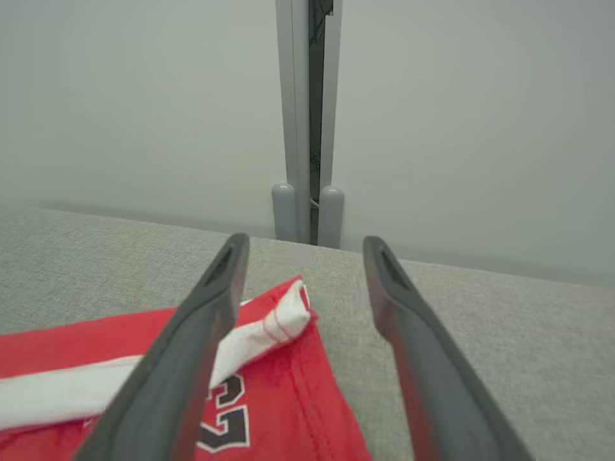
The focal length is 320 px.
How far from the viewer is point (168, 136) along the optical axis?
1.586 feet

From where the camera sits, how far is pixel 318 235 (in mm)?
551

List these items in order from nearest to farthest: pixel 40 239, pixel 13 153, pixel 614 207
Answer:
pixel 40 239 < pixel 614 207 < pixel 13 153

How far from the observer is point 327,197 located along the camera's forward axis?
49.9 centimetres

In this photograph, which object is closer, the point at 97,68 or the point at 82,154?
the point at 97,68

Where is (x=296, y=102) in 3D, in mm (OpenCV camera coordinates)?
(-15, -172, 418)

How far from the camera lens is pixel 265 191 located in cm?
51.3

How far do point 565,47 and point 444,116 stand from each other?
0.137 m

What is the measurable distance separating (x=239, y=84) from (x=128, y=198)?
325 mm

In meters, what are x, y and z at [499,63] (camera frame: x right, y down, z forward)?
(0.217, -0.189, 0.346)

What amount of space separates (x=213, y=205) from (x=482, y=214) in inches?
17.16

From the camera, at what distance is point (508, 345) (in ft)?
0.608

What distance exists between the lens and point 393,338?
0.083 m

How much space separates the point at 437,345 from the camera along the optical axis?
7.4 cm

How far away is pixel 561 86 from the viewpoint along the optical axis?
1.131ft

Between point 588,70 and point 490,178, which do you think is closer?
point 588,70

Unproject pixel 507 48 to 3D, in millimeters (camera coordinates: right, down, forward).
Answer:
(220, -201, 336)

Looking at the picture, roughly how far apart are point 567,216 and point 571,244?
5.5 cm

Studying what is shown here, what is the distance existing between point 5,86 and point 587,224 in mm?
913

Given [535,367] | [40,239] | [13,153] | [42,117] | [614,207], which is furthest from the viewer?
[13,153]

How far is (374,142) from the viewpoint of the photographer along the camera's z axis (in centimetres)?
43.5

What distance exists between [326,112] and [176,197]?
0.309 metres

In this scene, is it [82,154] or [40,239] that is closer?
[40,239]
